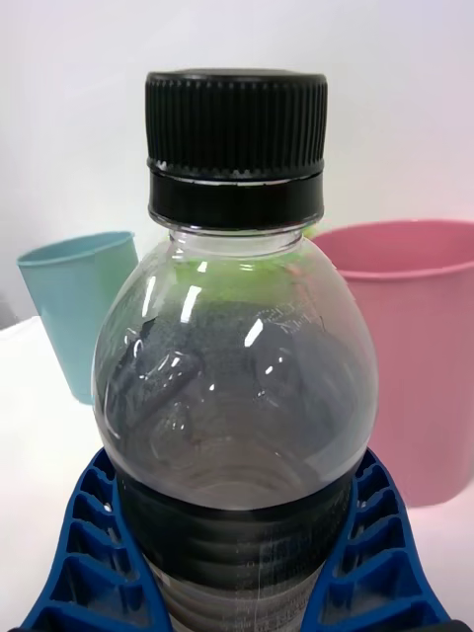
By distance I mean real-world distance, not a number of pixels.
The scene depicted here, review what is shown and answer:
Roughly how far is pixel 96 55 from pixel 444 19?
495 millimetres

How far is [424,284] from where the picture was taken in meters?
0.25

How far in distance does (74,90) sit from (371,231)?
0.57 meters

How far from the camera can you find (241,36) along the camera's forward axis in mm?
440

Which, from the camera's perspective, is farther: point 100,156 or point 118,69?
point 100,156

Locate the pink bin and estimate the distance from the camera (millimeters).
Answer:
(415, 365), 283 millimeters

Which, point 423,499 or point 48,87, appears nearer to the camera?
point 423,499

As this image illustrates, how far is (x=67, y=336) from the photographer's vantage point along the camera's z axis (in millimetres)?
530

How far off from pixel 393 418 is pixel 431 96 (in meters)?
0.29

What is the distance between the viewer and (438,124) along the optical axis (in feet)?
1.17

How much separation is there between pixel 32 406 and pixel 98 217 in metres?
0.38

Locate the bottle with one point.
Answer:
(238, 375)

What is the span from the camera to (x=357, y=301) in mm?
274

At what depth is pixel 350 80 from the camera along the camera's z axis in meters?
0.39

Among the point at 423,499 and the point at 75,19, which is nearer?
the point at 423,499

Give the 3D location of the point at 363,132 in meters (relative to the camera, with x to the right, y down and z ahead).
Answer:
(0.136, -0.193, 0.399)

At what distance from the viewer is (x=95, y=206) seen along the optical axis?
75.9 cm

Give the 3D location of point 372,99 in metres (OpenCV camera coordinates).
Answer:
(0.139, -0.219, 0.382)

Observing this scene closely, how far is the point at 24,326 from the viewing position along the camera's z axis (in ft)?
3.20
